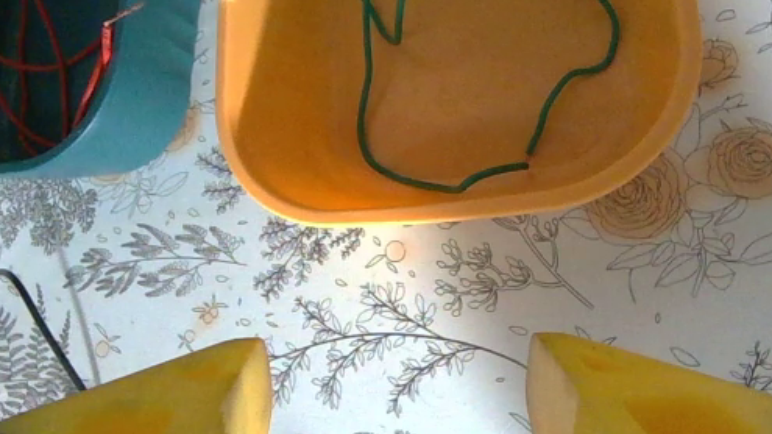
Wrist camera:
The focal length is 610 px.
In the left-right direction, the orange tub at pixel x=496, y=28 is displaced from the claw by 4.5 cm right.
The orange tub at pixel x=496, y=28 lies ahead of the gripper tips, along the gripper axis, by 18.5 cm.
